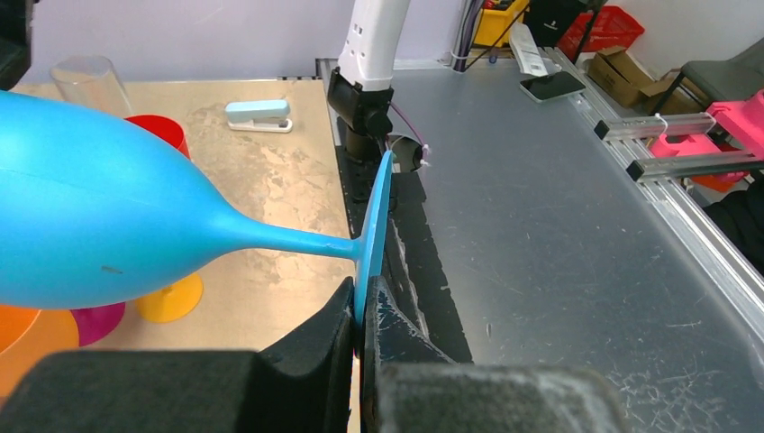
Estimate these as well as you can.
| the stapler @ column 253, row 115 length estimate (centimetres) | 9.8 |
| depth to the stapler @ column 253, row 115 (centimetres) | 63.9 |
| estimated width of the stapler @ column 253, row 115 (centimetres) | 4.9 |
